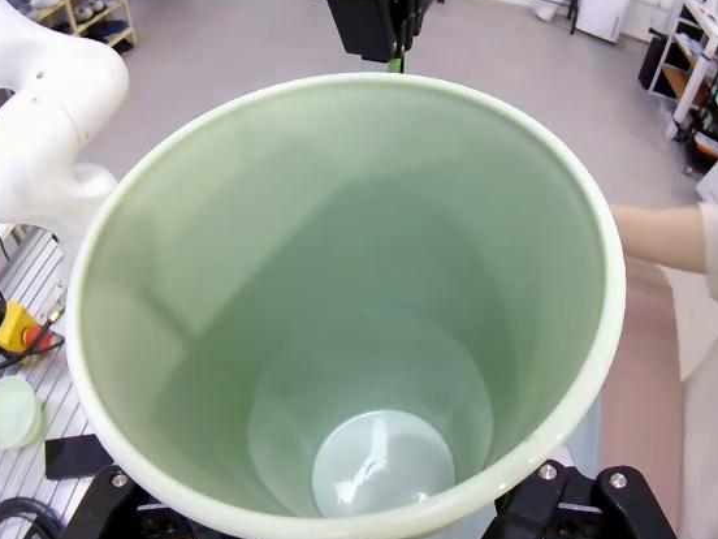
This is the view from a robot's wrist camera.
Tell me the distance from the viewpoint to the spot at pixel x=664, y=163. Answer in feet. about 6.7 feet
Is the spot at pixel x=653, y=145 less than 5 feet away from where the picture was taken? nope
What's farther from the viewpoint: the spot at pixel x=501, y=46 or the spot at pixel x=109, y=133? the spot at pixel x=501, y=46
Estimate the true distance between the spot at pixel x=664, y=163 and the spot at pixel x=501, y=46. Answer in feet. about 4.2 feet
For the spot at pixel x=582, y=55 and the spot at pixel x=709, y=54, which is farther from the camera? the spot at pixel x=582, y=55
Find the distance between the spot at pixel x=109, y=133 and the spot at pixel x=709, y=54. Answer in feet. about 10.2 feet
What's the distance to the spot at pixel x=432, y=69 from the camera position, in feet? about 8.1 feet
